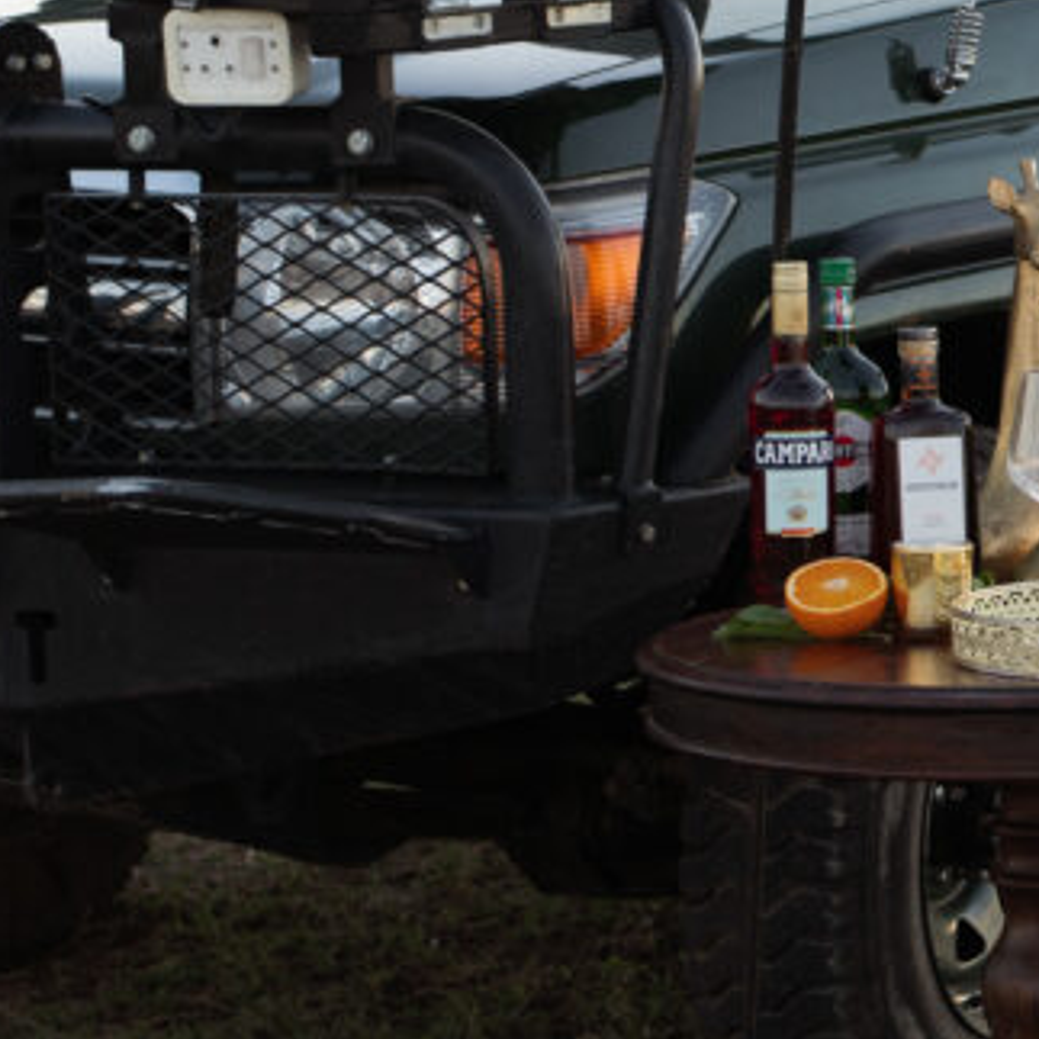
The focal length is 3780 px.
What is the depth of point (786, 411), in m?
3.977
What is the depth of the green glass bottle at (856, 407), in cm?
404.3
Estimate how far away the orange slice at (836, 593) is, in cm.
389.6
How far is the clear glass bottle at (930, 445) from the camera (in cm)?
399.2
